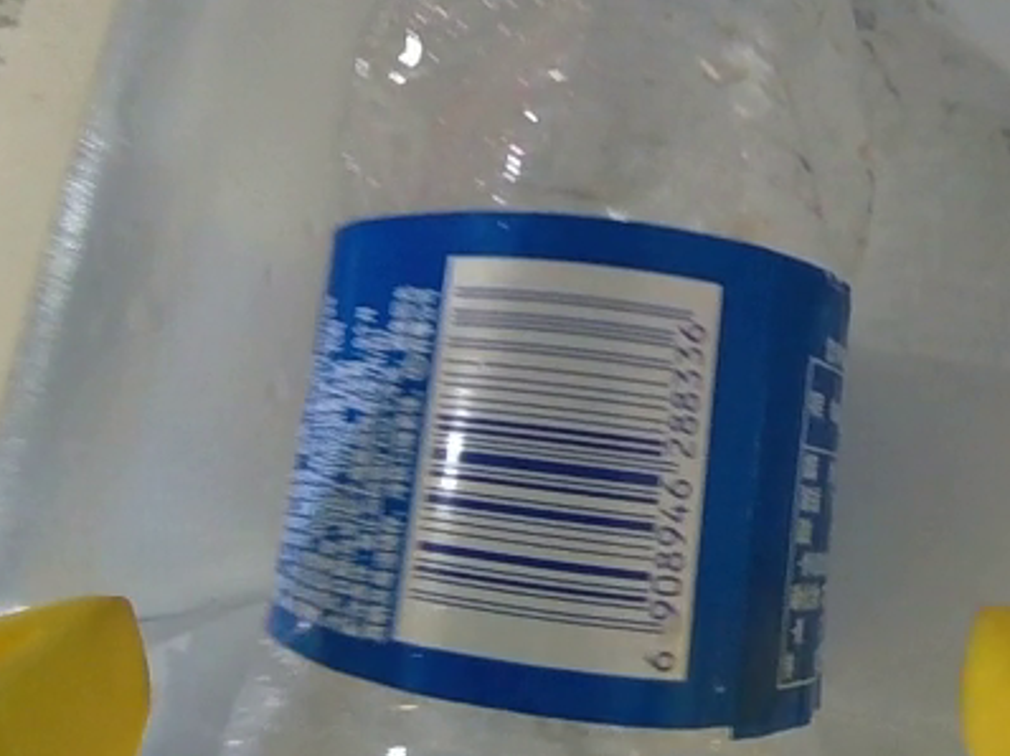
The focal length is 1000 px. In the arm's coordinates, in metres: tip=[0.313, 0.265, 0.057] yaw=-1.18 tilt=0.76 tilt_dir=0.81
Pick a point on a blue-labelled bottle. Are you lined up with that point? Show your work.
Blue-labelled bottle: pixel (544, 627)
Going straight down, the gripper lands at: (553, 654)
Gap right in the picture ≈ 0.004 m
Gap up in the picture ≈ 0.004 m
Picture right, in the arm's axes = (cos(yaw), sin(yaw)) = (cos(-1.18), sin(-1.18)) = (0.381, -0.925)
Picture up, in the arm's axes = (-sin(yaw), cos(yaw)) = (0.925, 0.381)
Move = gap right × picture right + gap up × picture up = 0.004 × (0.381, -0.925) + 0.004 × (0.925, 0.381) = (0.005, -0.002) m
Goal = tip + move = (0.313, 0.265) + (0.005, -0.002) = (0.318, 0.263) m
Distance to move = √(0.005² + (-0.002)²) = 0.005 m
Lined up (within 0.02 m)? 0.005 < 0.02, so yes
